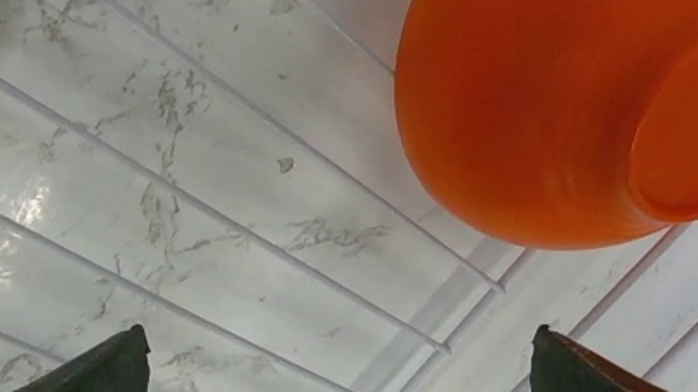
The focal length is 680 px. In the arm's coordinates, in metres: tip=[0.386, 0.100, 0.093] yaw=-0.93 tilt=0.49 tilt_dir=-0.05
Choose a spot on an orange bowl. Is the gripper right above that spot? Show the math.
Orange bowl: pixel (601, 71)
Where the gripper would land: (257, 206)
Gap right in the image ≈ 0.061 m
Gap up in the image ≈ 0.055 m
Image right, in the arm's axes = (cos(yaw), sin(yaw)) = (cos(-0.93), sin(-0.93)) = (0.598, -0.802)
Image up, in the arm's axes = (-sin(yaw), cos(yaw)) = (0.802, 0.598)
Move = gap right × image right + gap up × image up = 0.061 × (0.598, -0.802) + 0.055 × (0.802, 0.598) = (0.081, -0.016) m
Goal = tip + move = (0.386, 0.100) + (0.081, -0.016) = (0.467, 0.084) m
Distance to move = √(0.081² + (-0.016)²) = 0.083 m
Lined up (within 0.02 m)? 0.083 ≥ 0.02, so no
